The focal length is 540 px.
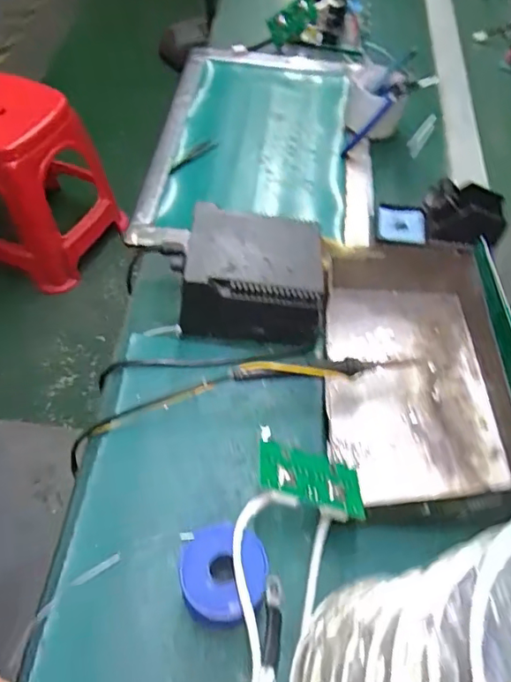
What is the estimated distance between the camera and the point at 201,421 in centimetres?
53.1

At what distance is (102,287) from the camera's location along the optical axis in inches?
62.21

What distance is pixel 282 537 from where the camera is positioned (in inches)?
18.30

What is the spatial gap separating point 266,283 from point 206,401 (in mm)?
131

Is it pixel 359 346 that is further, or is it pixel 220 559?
pixel 359 346

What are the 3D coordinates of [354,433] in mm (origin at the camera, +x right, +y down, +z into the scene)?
(97, 91, 530)

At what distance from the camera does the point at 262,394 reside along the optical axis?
540 mm

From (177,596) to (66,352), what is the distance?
3.762ft

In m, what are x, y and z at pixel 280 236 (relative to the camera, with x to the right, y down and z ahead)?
(0.026, -0.109, 0.567)

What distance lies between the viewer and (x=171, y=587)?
446 mm

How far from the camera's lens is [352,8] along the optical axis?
93.2 centimetres

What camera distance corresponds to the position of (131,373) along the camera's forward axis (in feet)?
1.81

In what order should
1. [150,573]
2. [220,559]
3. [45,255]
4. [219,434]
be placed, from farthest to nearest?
[45,255]
[219,434]
[150,573]
[220,559]

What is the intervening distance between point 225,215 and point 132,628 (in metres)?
0.39

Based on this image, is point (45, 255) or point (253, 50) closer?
point (253, 50)

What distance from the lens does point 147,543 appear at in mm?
462

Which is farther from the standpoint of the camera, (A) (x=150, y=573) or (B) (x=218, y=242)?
(B) (x=218, y=242)

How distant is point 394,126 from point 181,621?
2.245ft

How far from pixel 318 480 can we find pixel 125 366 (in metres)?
0.24

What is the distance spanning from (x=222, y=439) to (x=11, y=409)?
1.05 metres

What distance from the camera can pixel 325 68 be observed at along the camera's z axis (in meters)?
0.90

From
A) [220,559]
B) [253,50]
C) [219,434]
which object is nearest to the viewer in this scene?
[220,559]

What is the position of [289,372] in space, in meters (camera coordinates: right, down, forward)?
(0.032, 0.029, 0.499)
